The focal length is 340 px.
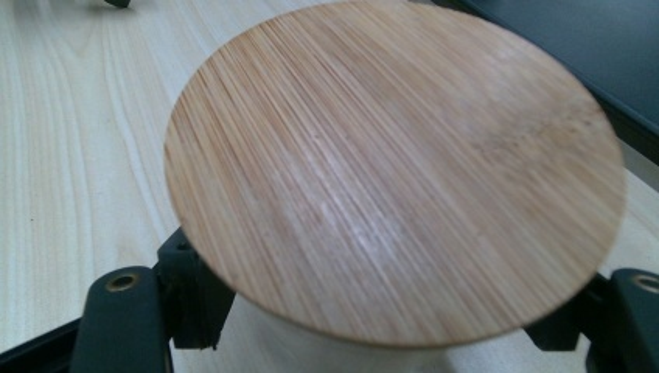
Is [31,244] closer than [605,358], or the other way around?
[605,358]

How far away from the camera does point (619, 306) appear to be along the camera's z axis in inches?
2.46

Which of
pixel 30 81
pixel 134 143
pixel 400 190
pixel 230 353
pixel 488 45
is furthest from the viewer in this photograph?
pixel 30 81

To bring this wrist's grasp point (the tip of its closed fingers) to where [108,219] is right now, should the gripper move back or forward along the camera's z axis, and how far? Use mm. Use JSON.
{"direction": "forward", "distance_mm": 26}

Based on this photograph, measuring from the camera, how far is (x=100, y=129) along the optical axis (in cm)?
16.5

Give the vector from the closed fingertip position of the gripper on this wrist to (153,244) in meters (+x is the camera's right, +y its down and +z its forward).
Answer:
(-0.078, 0.017, 0.020)

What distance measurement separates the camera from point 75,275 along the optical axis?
4.94 inches

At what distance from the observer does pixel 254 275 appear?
5.3cm

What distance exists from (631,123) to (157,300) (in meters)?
0.20

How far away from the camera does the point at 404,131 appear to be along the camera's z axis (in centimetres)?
6.8

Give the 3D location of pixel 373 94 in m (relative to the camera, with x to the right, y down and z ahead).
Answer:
(0.010, -0.020, 0.073)

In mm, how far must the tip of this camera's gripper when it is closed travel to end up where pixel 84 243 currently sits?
109

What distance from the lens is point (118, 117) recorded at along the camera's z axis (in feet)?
0.56

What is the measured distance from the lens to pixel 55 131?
16.5cm

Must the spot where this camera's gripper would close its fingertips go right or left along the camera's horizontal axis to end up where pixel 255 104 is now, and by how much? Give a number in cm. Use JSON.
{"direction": "left", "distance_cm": 2.5}

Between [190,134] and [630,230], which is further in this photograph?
[630,230]

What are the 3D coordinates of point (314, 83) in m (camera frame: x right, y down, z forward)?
(-0.003, -0.023, 0.076)

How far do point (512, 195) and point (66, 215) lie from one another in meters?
0.16

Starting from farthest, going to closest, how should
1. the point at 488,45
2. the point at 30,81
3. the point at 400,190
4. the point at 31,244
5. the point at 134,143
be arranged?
the point at 30,81 > the point at 134,143 > the point at 31,244 > the point at 488,45 > the point at 400,190

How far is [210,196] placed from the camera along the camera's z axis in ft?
0.20

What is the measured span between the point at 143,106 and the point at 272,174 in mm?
146

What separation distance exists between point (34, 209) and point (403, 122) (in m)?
0.16

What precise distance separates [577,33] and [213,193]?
22.7cm

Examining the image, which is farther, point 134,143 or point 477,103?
point 134,143

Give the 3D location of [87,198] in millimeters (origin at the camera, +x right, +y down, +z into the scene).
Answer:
(-103, 5, 144)

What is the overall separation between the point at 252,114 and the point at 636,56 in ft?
0.71

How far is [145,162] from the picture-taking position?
15.5 cm
